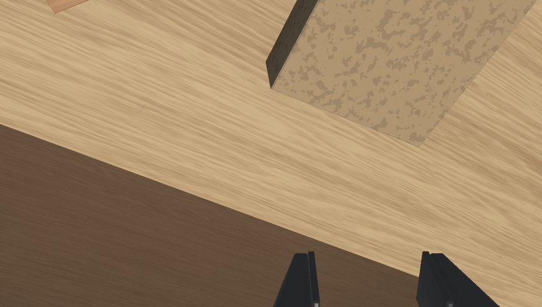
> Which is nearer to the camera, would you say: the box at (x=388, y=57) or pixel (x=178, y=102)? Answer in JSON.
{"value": "box at (x=388, y=57)"}
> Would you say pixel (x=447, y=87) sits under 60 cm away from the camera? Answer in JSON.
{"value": true}
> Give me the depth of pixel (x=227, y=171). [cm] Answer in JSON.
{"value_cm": 30.4}
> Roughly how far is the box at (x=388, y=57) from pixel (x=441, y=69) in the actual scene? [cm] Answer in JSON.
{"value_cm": 3.0}
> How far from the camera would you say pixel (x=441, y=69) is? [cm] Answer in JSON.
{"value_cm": 23.3}
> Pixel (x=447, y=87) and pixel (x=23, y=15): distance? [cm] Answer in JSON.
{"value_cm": 22.2}
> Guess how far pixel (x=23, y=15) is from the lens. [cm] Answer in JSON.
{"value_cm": 23.2}
